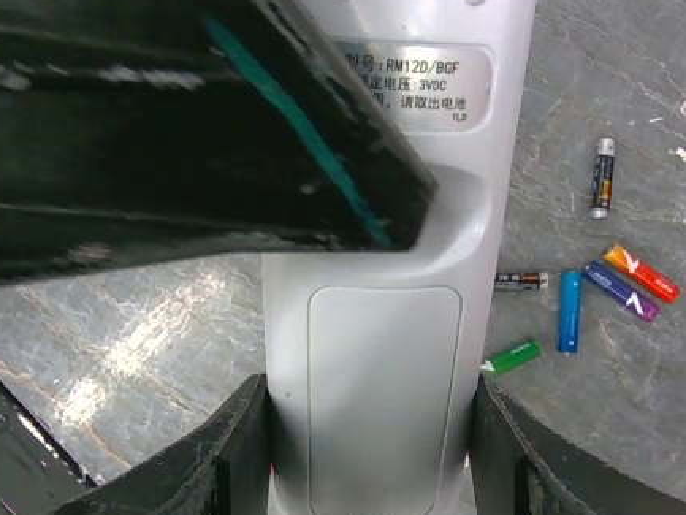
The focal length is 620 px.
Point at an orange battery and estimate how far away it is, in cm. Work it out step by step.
Pixel: (621, 259)
Edges: (609, 250), (677, 298)
Apparent span = sqrt((677 - 609)**2 + (298 - 250)**2) = 83 px
Actual span ~ 4.4 cm
Distance from the camera = focal length * actual span / apparent span = 620 * 4.4 / 83 = 32.9 cm
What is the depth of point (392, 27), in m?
0.09
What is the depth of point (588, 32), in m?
0.34
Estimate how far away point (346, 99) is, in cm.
7.5
